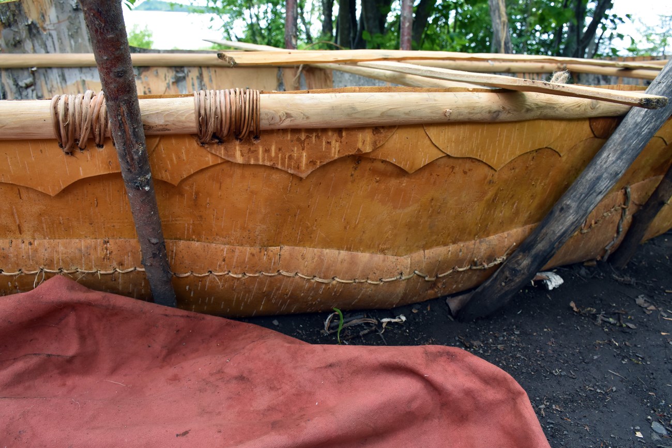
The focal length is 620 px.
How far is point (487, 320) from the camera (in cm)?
175.9
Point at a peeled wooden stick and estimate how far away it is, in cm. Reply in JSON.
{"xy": [400, 56], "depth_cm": 198.3}
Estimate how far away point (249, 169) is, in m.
1.38
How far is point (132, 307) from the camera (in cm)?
138.5
